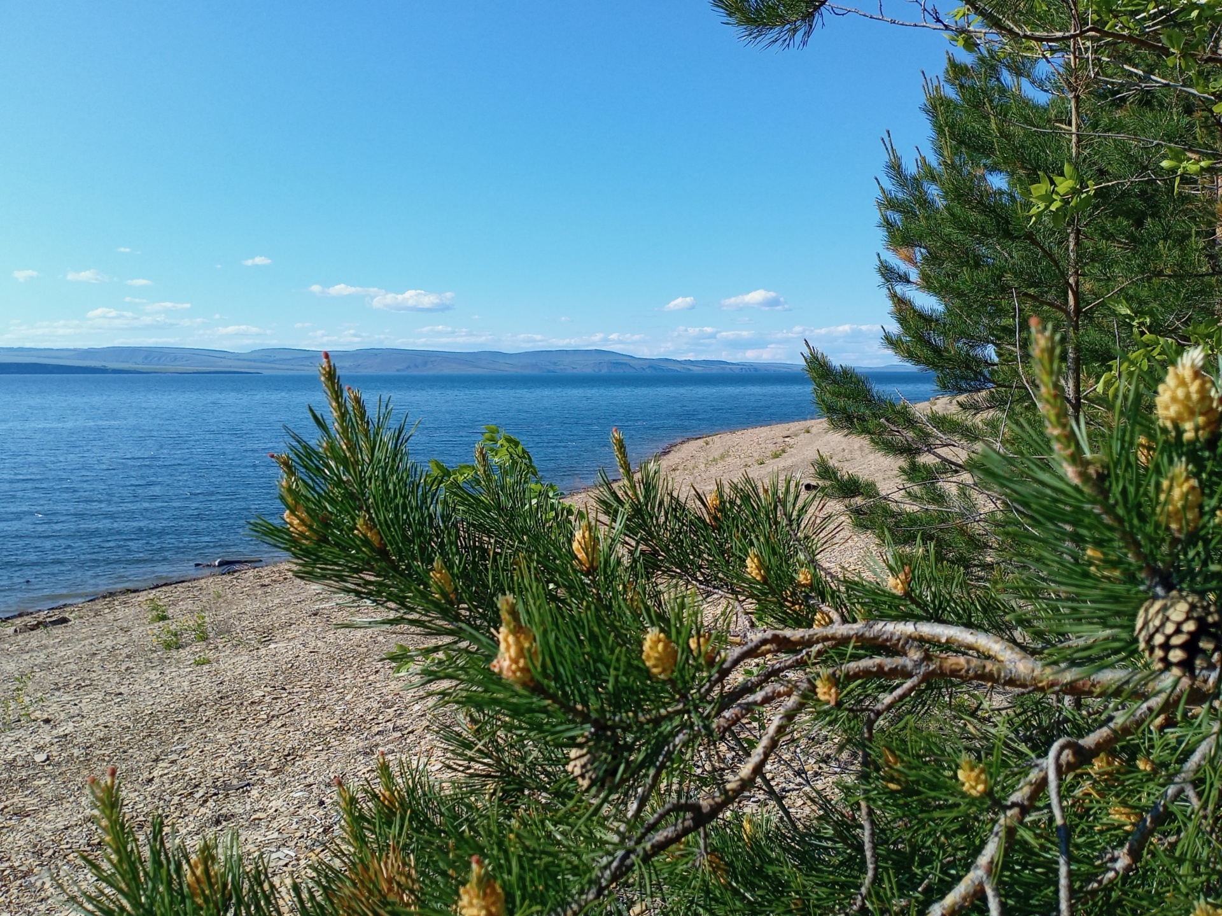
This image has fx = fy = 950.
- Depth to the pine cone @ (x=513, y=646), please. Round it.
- 0.34 metres
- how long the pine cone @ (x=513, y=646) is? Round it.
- 0.03 metres
